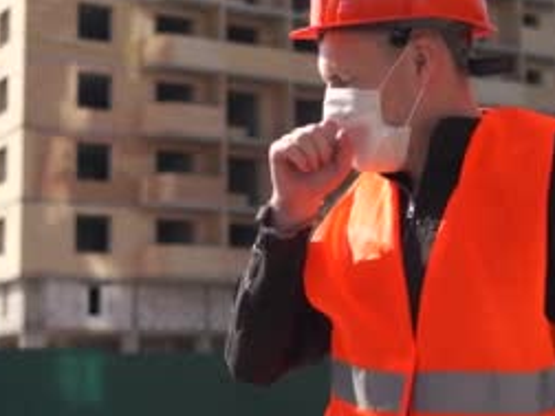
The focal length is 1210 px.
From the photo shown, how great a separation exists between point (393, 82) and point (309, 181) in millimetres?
237

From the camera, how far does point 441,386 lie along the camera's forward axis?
192 centimetres

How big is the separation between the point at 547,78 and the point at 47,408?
31849mm

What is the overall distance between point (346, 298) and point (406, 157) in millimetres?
274

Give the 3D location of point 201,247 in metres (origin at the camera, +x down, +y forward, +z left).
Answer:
(1.26, 38.63, 2.42)

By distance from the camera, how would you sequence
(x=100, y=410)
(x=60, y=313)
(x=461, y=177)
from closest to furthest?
(x=461, y=177) < (x=100, y=410) < (x=60, y=313)

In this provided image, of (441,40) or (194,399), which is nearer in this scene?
(441,40)

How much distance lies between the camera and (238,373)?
243cm

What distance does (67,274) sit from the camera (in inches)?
1489

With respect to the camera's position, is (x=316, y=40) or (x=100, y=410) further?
(x=100, y=410)

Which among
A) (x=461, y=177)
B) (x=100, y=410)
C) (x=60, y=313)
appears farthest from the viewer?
(x=60, y=313)

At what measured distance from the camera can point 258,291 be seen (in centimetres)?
235

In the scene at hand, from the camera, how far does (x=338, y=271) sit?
2190 millimetres

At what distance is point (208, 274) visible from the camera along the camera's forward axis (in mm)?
38732

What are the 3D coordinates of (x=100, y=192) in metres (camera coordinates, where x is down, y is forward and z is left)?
(-0.50, 38.90, 5.71)

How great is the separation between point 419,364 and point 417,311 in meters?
0.10

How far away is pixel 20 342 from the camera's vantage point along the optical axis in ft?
122

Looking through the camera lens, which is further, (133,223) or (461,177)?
(133,223)

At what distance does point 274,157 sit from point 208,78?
1539 inches

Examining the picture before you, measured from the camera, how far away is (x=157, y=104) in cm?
3880

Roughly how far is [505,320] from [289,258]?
54 centimetres

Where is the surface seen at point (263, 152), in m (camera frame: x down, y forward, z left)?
(-1.95, 42.80, 0.51)

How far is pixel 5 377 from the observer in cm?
2095
